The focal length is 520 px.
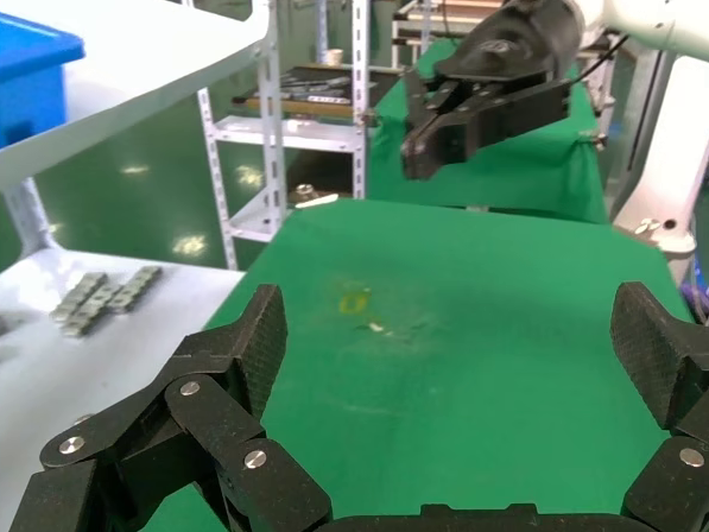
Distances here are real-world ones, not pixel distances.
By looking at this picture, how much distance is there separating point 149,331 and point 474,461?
1.691ft

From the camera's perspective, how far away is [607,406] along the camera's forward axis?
19.91 inches

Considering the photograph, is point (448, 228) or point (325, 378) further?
point (448, 228)

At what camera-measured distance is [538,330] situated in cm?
60.6

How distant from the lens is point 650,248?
2.399 ft

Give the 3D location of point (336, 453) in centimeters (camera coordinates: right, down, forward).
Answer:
(-1.5, 17.8, 49.5)

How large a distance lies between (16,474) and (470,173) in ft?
3.31

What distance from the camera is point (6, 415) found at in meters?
0.68

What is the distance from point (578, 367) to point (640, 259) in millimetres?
263

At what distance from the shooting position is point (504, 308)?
64.6 centimetres

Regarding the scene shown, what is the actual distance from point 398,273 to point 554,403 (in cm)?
28.2

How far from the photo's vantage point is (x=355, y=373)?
1.886 feet

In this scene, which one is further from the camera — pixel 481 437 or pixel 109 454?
pixel 481 437

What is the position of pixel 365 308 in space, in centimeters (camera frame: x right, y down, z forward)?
(1.6, 5.4, 66.4)

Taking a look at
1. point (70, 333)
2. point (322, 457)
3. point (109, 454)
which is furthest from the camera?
point (70, 333)

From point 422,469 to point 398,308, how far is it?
0.758 ft

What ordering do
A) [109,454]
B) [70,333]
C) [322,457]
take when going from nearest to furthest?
[109,454] < [322,457] < [70,333]

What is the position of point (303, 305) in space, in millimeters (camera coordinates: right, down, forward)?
(-63, 51, 672)

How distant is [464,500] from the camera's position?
1.449 ft

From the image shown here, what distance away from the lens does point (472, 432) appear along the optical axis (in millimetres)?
498

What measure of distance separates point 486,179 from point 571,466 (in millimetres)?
880

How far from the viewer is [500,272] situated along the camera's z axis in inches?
27.95

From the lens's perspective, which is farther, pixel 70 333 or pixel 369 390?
pixel 70 333
